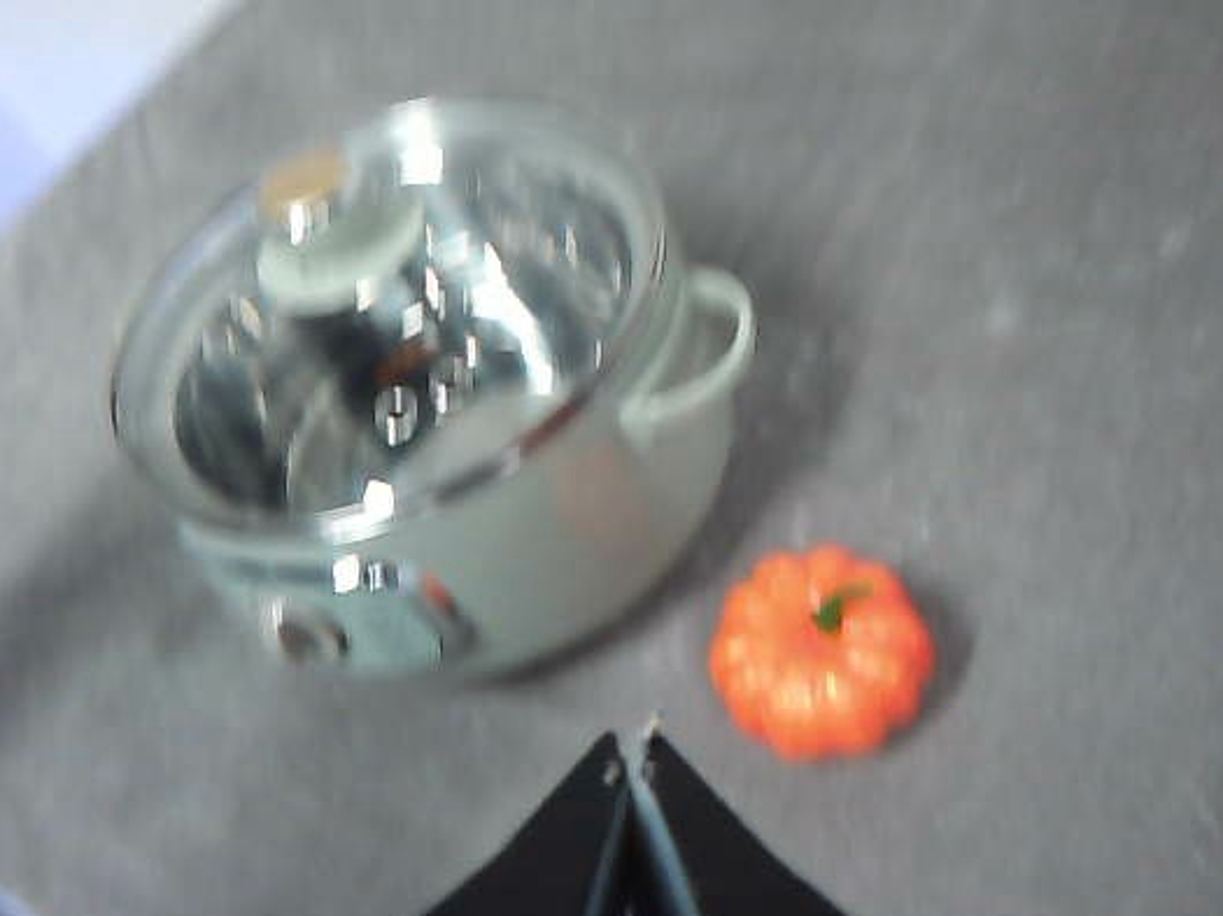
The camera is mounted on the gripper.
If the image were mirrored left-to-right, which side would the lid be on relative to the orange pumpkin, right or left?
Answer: Right
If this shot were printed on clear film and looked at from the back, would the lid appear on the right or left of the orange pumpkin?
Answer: Right
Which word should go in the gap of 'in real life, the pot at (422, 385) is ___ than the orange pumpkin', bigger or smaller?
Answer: Bigger
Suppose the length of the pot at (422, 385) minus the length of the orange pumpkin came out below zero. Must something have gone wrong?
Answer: Yes
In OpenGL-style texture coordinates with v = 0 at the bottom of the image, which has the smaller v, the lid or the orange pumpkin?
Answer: The orange pumpkin
